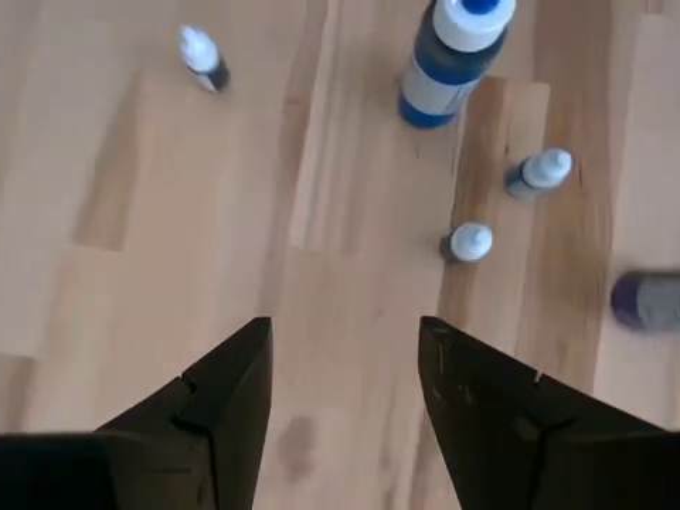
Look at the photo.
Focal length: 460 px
Pushed sideways the short way to the frame's border, which border does the tiny whitish food coloring bottle at (203, 58) hit, right or left?
Left.
For a grab at the centre of this view, which way should the robot correct to get the small white-capped dropper bottle at (540, 174), left or right?
Right.
From the camera's view, is the claim 'the tiny whitish food coloring bottle at (203, 58) is not right of the small white-capped dropper bottle at (540, 174)' mistaken?
No.
